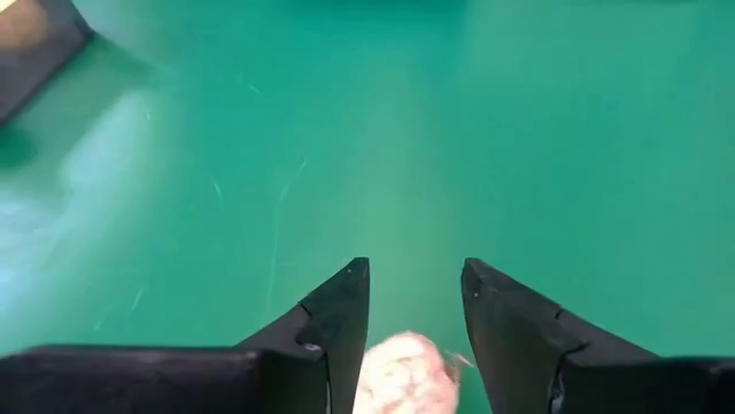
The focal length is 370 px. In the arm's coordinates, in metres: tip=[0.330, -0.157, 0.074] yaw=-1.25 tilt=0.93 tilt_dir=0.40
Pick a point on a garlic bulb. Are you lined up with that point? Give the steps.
Garlic bulb: pixel (397, 376)
Where the gripper would land if lowered vertically: (411, 342)
Offset right in the picture ≈ -0.006 m
Offset up in the picture ≈ -0.020 m
Picture right, in the arm's axes = (cos(yaw), sin(yaw)) = (cos(-1.25), sin(-1.25)) = (0.315, -0.949)
Picture up, in the arm's axes = (-sin(yaw), cos(yaw)) = (0.949, 0.315)
Move = offset right * picture right + offset up * picture up = -0.006 * (0.315, -0.949) + (-0.020) * (0.949, 0.315) = (-0.021, -0.001) m
Target = tip + move = (0.330, -0.157) + (-0.021, -0.001) = (0.309, -0.158) m
Length of the move = sqrt((-0.021)^2 + (-0.001)^2) = 0.021 m
Lined up (within 0.02 m)? 0.021 >= 0.02, so no
